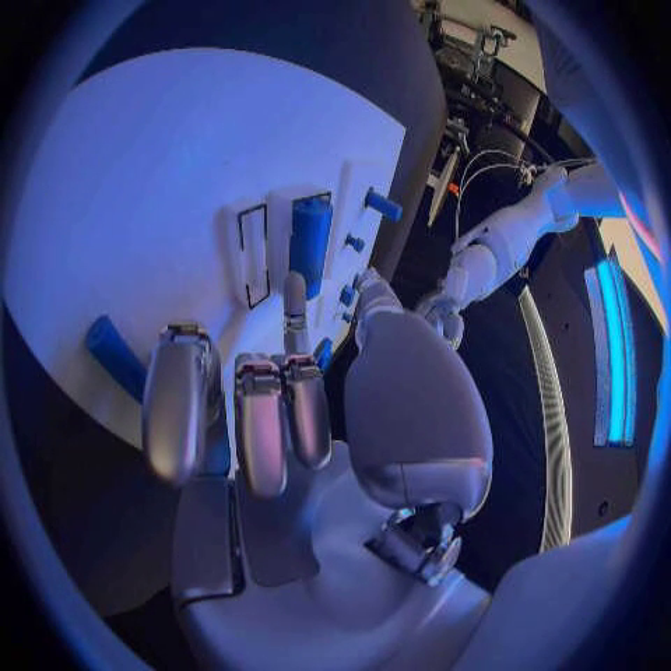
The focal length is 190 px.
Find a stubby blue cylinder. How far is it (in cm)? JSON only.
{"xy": [311, 231], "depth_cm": 11.0}
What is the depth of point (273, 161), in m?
0.090
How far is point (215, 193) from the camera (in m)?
0.074
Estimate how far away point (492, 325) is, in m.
1.407
